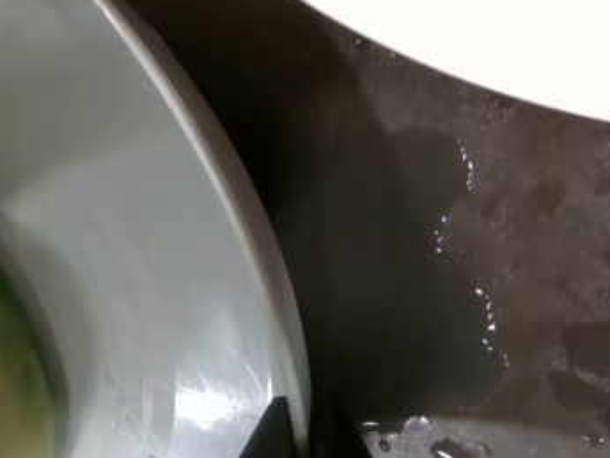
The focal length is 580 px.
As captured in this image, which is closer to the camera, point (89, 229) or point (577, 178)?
point (577, 178)

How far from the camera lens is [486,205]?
0.281ft

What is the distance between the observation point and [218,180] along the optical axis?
0.306 feet

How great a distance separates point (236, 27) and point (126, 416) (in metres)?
0.080

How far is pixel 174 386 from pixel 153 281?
0.070 ft

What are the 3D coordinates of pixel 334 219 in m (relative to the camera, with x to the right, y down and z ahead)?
(0.005, -0.002, 0.096)

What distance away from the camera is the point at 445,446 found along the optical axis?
10.0 centimetres

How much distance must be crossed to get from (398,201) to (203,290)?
0.037 m

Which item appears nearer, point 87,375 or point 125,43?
point 125,43

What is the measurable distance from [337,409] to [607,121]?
5.5cm

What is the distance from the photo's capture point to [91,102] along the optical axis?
0.318 feet

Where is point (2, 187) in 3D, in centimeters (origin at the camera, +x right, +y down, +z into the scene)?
(-5.8, -0.8, 11.0)

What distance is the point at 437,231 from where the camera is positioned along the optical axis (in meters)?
0.090

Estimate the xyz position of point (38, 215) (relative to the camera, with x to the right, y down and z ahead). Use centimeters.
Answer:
(-5.1, -0.3, 11.0)

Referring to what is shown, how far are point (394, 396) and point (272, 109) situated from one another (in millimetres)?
54

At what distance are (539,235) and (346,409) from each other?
4.7cm

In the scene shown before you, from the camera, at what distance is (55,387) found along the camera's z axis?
0.410 feet

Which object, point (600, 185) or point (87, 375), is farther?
point (87, 375)

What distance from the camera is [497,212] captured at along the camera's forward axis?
85 mm

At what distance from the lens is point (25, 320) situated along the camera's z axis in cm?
12.1

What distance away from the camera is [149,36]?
94 mm
